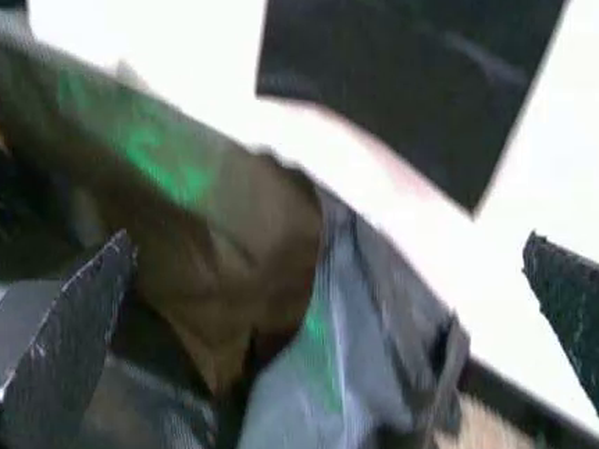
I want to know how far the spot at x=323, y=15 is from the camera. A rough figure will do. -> About 51 centimeters.
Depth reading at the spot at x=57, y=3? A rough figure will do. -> About 72 centimeters.
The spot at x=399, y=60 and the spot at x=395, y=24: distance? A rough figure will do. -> About 3 centimeters.
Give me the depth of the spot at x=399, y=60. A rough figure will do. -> About 50 centimeters.
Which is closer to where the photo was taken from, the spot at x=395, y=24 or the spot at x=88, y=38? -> The spot at x=395, y=24.
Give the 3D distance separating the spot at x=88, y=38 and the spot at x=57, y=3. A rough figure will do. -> About 7 centimeters.
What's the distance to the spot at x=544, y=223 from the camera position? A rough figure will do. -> About 52 centimeters.
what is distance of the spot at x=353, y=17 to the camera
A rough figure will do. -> About 50 centimeters.
